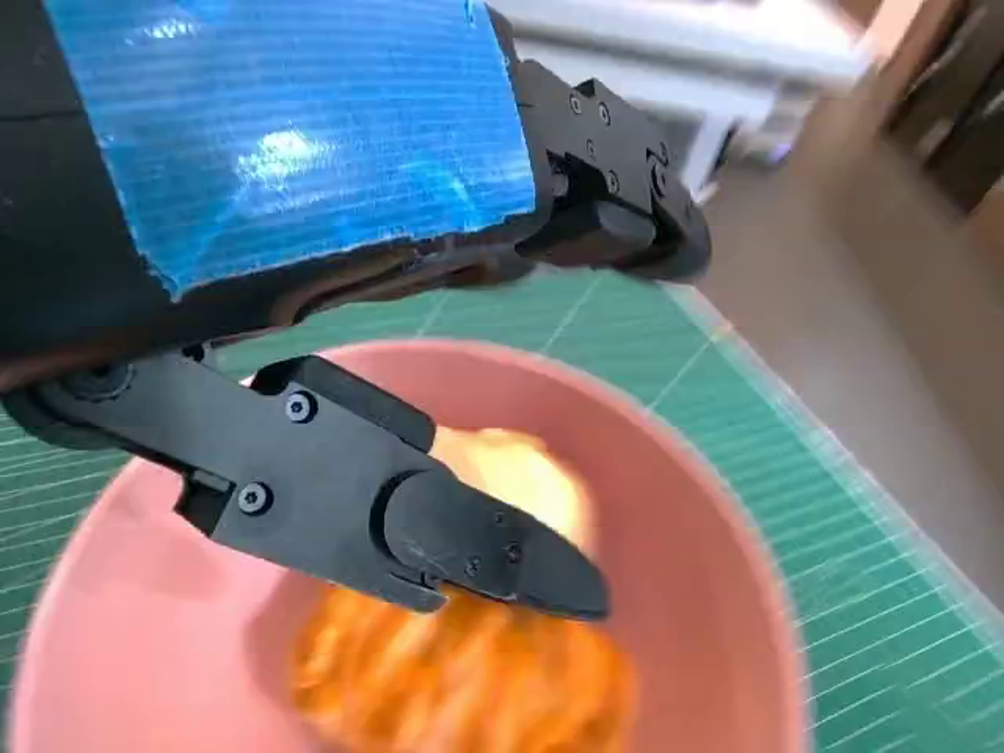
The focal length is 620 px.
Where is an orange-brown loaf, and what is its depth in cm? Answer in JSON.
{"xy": [463, 676], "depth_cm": 17.9}
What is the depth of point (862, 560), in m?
0.31
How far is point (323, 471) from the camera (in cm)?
8.7
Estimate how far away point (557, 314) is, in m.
0.42
